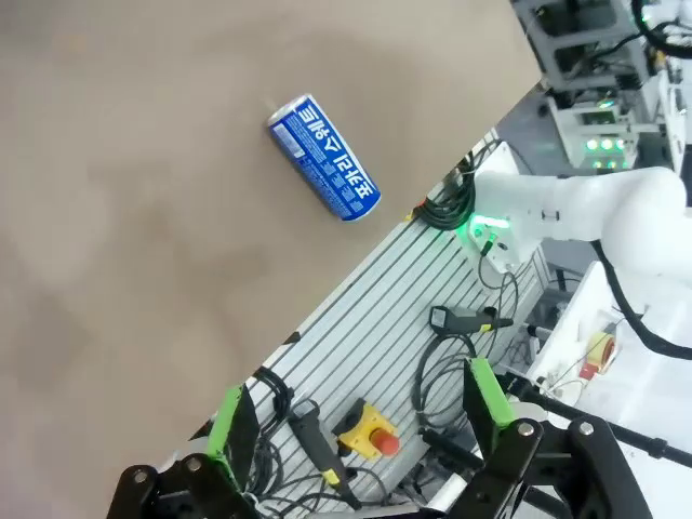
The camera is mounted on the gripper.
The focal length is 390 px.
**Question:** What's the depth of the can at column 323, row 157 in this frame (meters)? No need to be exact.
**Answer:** about 0.37 meters

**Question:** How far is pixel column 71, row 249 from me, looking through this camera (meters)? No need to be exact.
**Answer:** about 0.30 meters

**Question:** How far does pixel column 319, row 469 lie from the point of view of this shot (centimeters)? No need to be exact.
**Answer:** about 60 centimeters

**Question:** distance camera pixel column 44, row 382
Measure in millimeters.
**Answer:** about 292 millimeters

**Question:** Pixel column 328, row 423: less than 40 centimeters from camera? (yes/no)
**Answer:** no

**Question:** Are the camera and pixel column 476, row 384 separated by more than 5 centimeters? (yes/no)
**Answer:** yes

